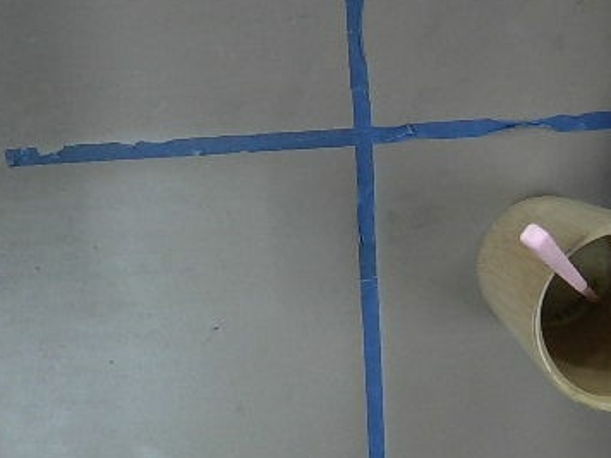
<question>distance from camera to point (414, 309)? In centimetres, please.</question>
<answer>47.0 centimetres</answer>
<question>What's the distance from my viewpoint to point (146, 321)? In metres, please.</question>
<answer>0.477 metres</answer>
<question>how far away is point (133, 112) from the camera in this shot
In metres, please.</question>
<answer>0.459 metres</answer>
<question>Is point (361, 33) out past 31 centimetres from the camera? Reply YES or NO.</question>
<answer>YES</answer>
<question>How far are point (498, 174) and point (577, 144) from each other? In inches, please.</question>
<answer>1.9 inches</answer>
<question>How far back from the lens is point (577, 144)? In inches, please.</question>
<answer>17.8 inches</answer>
